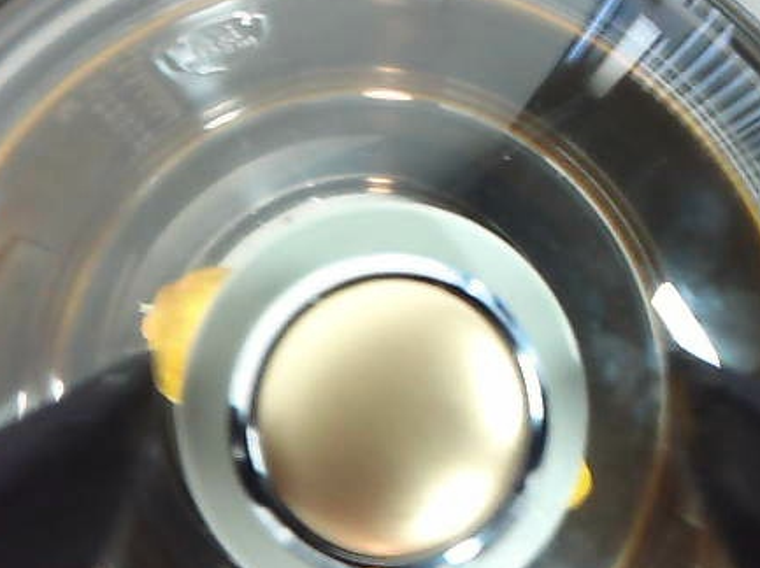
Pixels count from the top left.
Which way do you shift the gripper sideways to narrow the gap between it and the lid at <222, 90>? Format: JSON
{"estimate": "left"}

Which way in the image should the gripper move, vertically, to close in on the lid at <222, 90>? Reply with up or down. Format: JSON
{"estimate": "up"}

